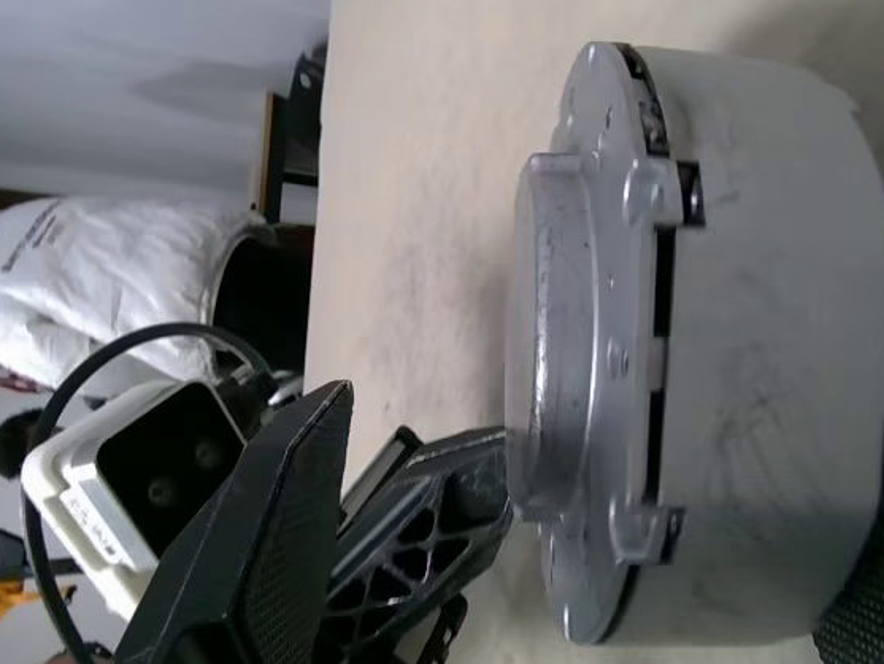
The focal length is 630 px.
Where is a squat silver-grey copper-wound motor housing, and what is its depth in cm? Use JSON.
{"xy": [705, 367], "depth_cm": 6.1}
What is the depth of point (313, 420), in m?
0.089
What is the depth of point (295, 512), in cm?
7.6
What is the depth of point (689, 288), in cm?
6.1
